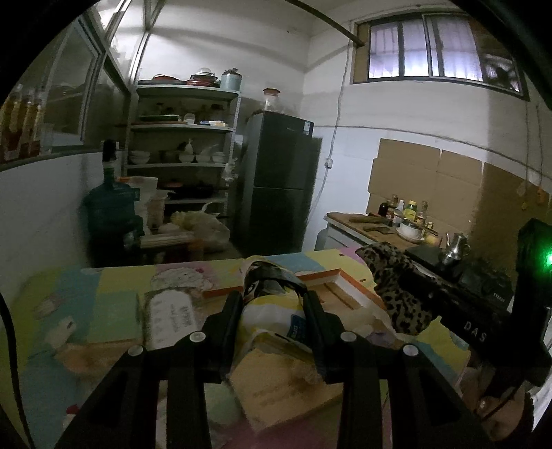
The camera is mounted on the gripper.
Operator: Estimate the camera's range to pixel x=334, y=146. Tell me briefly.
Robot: Roughly 6.3 feet from the viewpoint.
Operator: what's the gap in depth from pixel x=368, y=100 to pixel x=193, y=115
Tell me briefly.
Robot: I'd say 0.9 feet.
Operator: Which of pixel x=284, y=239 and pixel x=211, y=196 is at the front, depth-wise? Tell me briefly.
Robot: I'd say pixel x=211, y=196.
